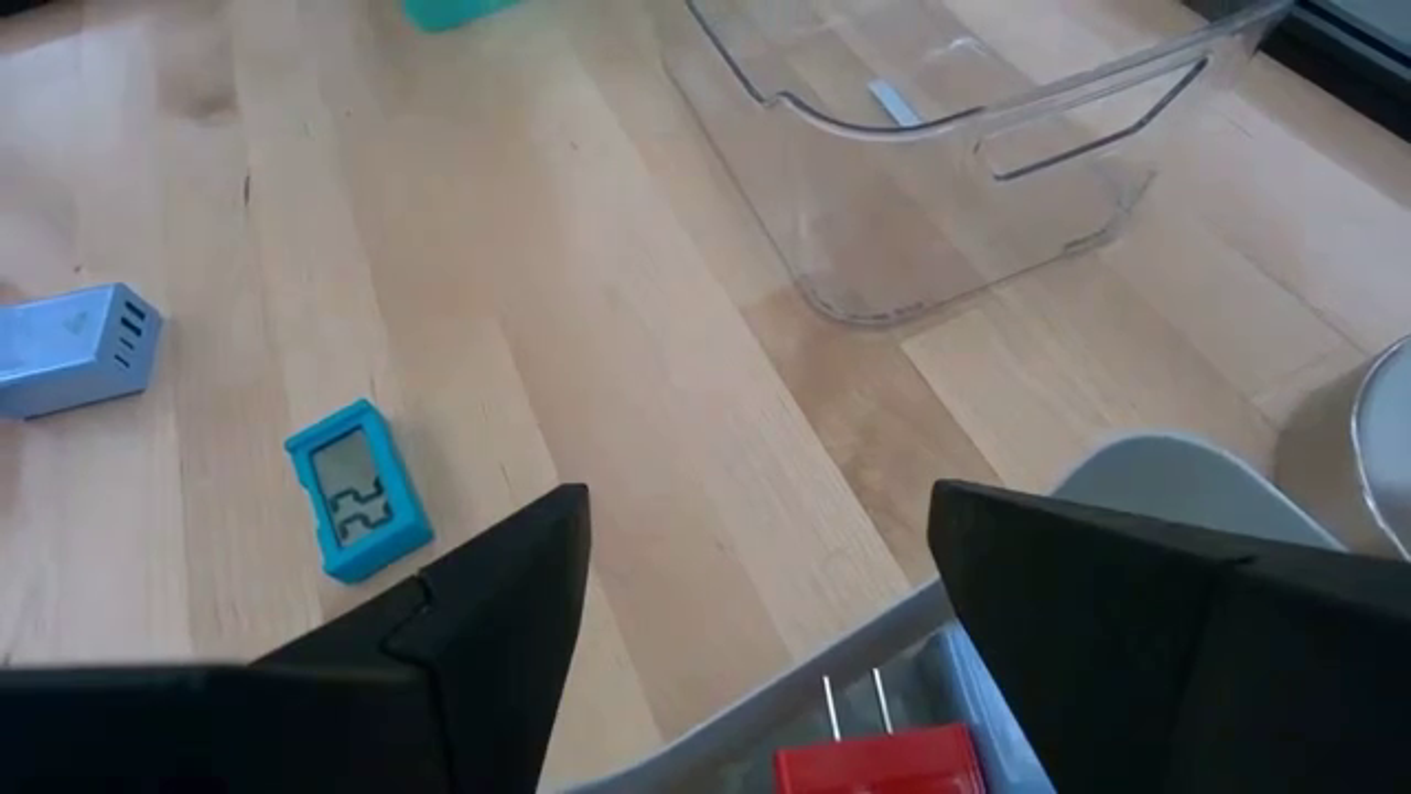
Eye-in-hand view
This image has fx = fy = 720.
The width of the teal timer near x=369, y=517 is 3.5 centimetres.
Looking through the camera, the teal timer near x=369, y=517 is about 25.7 centimetres away.
